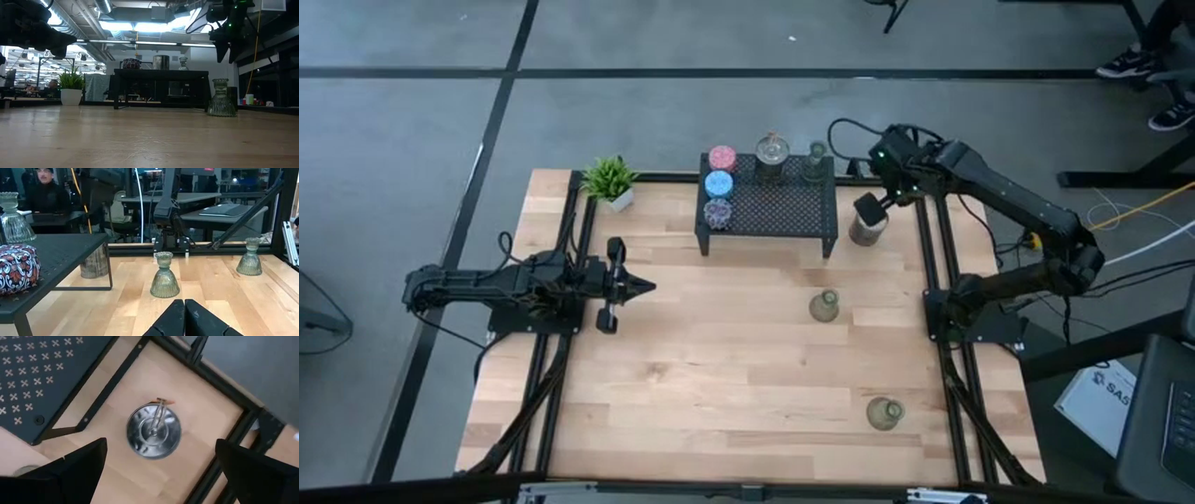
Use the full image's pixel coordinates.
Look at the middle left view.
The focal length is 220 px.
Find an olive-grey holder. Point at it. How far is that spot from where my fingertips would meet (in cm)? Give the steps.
Where the fingertips would meet: pixel (182, 308), depth: about 11.0 cm
Olive-grey holder: pixel (164, 275), depth: about 50.3 cm
Forward = object depth - fingertip depth = 50.3 - 11.0 = 39.3 cm
Right of the fingertips: about -0.3 cm
Down from the fingertips: about -0.6 cm
Straight-line distance = sqrt(forward^2 + right^2 + down^2) = sqrt(39.3^2 + (-0.3)^2 + (-0.6)^2) = 39.3 cm
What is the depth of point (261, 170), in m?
2.441
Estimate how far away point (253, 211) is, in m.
0.699
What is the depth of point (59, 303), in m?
0.487
